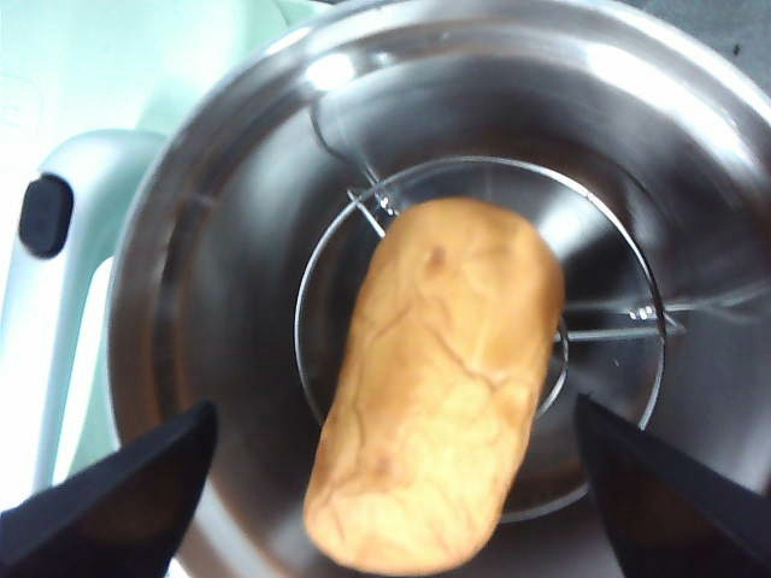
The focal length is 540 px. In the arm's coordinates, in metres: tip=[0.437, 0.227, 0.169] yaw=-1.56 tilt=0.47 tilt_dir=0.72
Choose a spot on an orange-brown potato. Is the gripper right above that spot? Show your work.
Orange-brown potato: at (436, 381)
Going straight down, the gripper lands at: (399, 417)
Offset right in the image: about 0.011 m
Offset up in the image: about 0.011 m
Image right, in the arm's axes = (cos(yaw), sin(yaw)) = (cos(-1.56), sin(-1.56)) = (0.011, -1.000)
Image up, in the arm's axes = (-sin(yaw), cos(yaw)) = (1.000, 0.011)
Move = offset right * image right + offset up * image up = 0.011 * (0.011, -1.000) + 0.011 * (1.000, 0.011) = (0.011, -0.011) m
Target = tip + move = (0.437, 0.227) + (0.011, -0.011) = (0.448, 0.216) m
Distance to move = sqrt(0.011^2 + (-0.011)^2) = 0.016 m
Lined up (within 0.02 m)? 0.016 < 0.02, so yes
